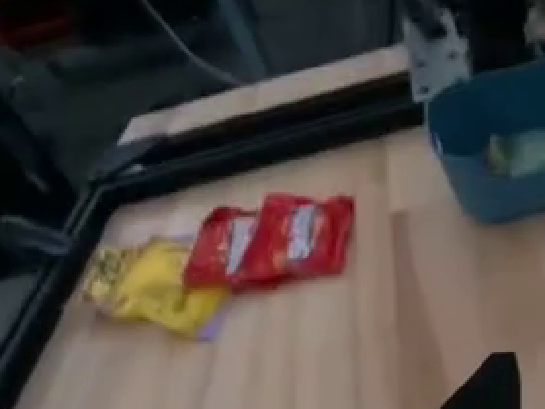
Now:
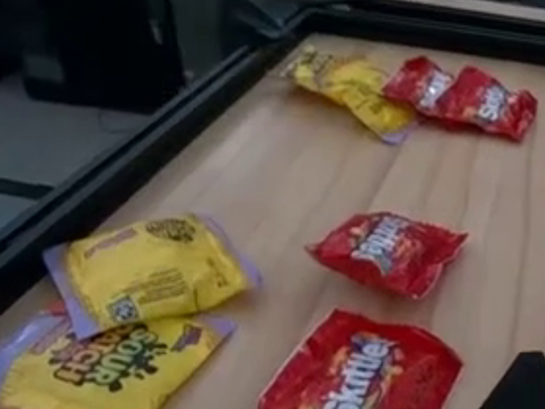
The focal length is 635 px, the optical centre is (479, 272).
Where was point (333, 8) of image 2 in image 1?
[123, 176]
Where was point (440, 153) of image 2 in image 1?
[259, 329]
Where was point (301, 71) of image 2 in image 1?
[97, 288]
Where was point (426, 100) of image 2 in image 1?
[232, 265]
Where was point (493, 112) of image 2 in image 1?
[303, 247]
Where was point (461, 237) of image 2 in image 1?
out of view
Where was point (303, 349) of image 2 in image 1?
out of view
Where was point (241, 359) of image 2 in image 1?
out of view
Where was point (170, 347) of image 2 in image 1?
out of view
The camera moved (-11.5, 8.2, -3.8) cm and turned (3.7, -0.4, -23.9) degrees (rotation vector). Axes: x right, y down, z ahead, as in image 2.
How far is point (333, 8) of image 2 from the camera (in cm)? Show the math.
In image 1: (123, 176)
Lens distortion: small
With the camera's turn undone = (123, 176) rotated by (-3.7, 0.4, 23.9) degrees = (194, 85)
Shift in x = 194 − 333 = -139 px
Pixels from centre = 194 − 479 = -285 px
Depth = (focal length × move right − pixels from centre × move ahead) / shift = (635 × (-11.5) − (-285) × (-3.8)) / (-139) = (-7302.5 − 1083) / (-139) = -8385.5 / (-139) = 60.3 cm
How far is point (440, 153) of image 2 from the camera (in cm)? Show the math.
In image 1: (259, 329)
Lens distortion: small
With the camera's turn undone = (259, 329) rotated by (-3.7, 0.4, 23.9) degrees = (251, 276)
Shift in x = 251 − 440 = -189 px
Pixels from centre = 251 − 479 = -228 px
Depth = (focal length × move right − pixels from centre × move ahead) / shift = (635 × (-11.5) − (-228) × (-3.8)) / (-189) = (-7302.5 − 866.4) / (-189) = -8168.9 / (-189) = 43.2 cm
